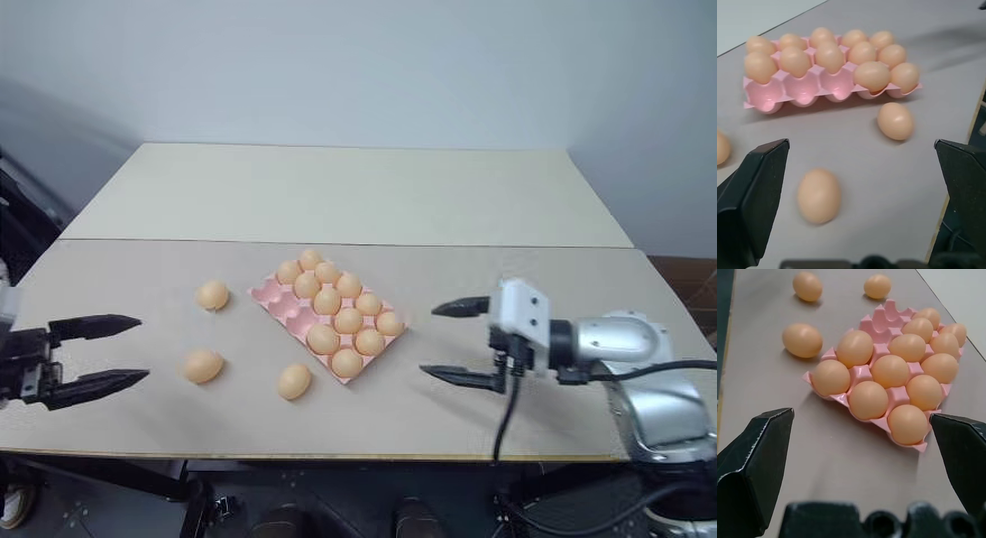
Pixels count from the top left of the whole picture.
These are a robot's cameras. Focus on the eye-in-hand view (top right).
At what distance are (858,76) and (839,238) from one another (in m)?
0.18

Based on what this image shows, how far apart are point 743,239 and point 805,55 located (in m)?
0.26

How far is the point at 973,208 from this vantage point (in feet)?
0.25

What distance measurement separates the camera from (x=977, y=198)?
0.07m

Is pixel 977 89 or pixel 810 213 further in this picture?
pixel 977 89

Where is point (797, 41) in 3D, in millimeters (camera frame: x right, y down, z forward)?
(-75, -129, 301)

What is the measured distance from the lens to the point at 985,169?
0.237ft

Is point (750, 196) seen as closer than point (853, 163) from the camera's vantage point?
Yes

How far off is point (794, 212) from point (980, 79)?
0.35 metres

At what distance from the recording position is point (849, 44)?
1.051 ft

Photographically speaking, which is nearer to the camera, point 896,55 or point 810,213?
point 810,213

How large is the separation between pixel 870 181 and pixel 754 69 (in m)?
0.19

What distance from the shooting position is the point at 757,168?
68 mm

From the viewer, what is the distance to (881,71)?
265mm

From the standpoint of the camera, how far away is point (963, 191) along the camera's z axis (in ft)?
0.28

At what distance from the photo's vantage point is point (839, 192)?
193 millimetres

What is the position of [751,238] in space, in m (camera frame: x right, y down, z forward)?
(-0.029, 0.030, 0.062)
